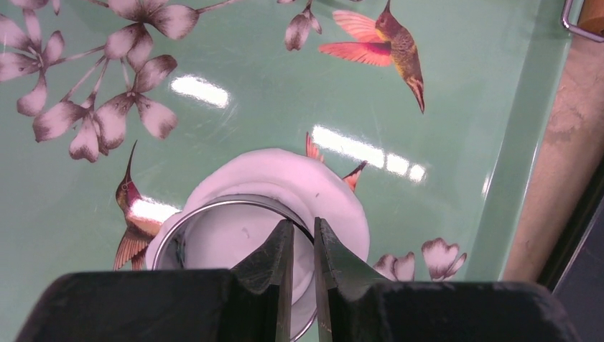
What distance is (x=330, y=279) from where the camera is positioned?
78 millimetres

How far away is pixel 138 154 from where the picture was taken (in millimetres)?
173

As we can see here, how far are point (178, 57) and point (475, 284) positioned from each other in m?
0.174

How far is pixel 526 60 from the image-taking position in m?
0.176

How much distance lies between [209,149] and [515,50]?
0.598 ft

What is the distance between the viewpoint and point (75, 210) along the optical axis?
17.5cm

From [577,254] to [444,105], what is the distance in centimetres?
12.6

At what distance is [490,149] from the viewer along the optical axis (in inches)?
7.14

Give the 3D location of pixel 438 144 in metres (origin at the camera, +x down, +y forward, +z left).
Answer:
(-0.016, 0.179, -0.079)

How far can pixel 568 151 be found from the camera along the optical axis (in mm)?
187

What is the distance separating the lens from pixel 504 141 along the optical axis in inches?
7.14

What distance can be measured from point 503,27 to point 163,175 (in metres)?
0.208

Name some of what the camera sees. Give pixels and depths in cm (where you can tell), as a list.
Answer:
- ring cutter [215, 202]
- dough [279, 174]: 16.8 cm

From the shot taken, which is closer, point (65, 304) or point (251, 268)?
point (65, 304)

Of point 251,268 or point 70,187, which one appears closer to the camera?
point 251,268

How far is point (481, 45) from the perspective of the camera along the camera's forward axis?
0.173 meters

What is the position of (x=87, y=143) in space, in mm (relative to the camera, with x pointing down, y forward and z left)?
(-15, 171, 117)
